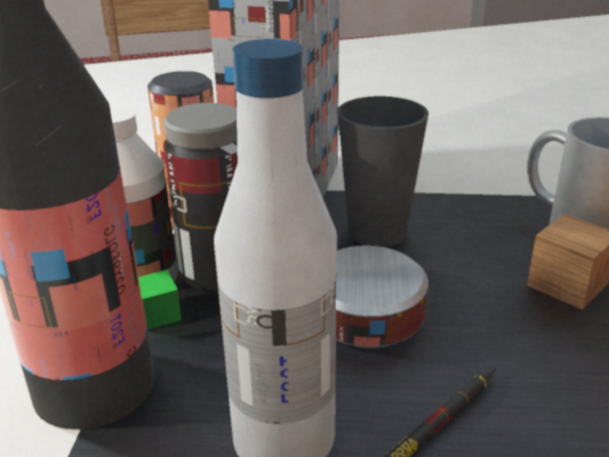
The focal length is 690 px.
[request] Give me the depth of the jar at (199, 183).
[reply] The depth is 48.1 cm.
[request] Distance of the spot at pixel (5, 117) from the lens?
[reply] About 32.0 cm from the camera.
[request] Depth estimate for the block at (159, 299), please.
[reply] The block at (159, 299) sits about 48.8 cm away.
